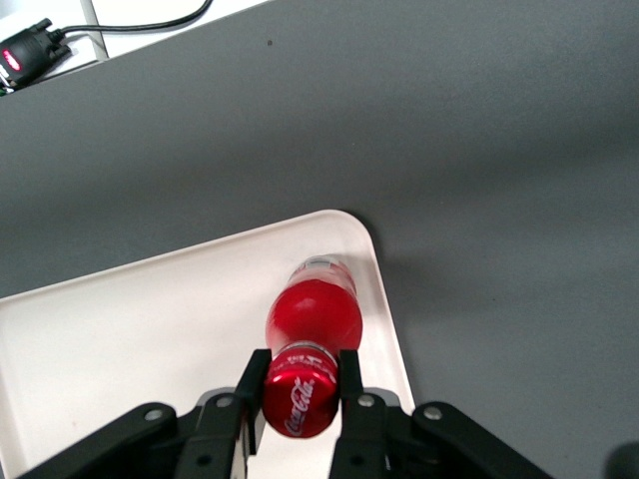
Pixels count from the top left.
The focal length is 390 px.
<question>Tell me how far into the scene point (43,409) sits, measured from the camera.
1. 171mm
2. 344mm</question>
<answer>2.</answer>
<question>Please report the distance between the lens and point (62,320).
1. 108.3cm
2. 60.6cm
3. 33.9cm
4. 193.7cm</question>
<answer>3.</answer>
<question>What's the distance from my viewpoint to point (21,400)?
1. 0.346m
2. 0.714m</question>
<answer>1.</answer>
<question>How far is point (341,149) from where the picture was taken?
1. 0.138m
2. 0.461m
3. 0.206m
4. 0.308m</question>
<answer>4.</answer>
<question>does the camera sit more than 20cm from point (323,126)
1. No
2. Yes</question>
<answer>2.</answer>
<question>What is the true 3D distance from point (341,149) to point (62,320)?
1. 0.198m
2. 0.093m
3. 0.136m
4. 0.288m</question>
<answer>4.</answer>
